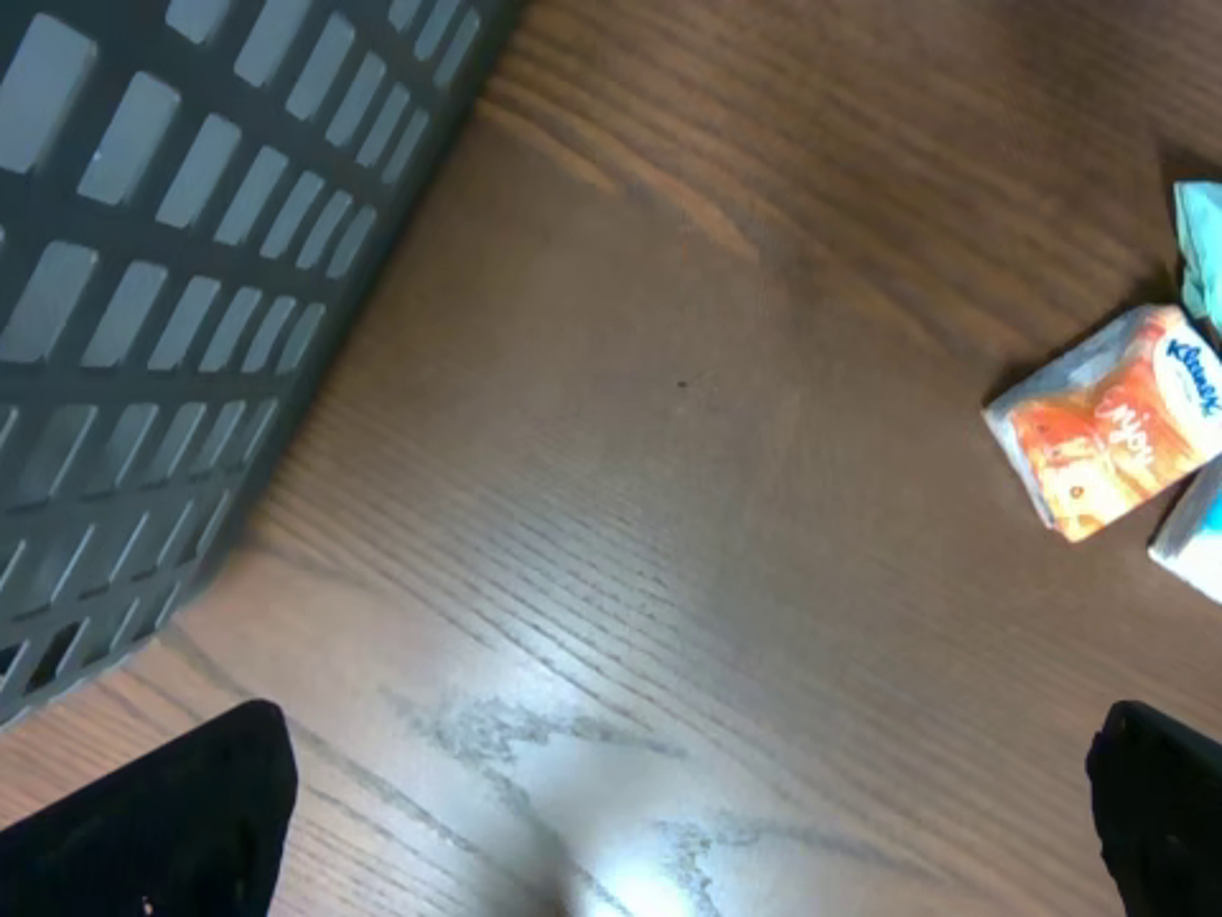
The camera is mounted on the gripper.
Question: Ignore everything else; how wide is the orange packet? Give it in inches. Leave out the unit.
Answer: 2.9

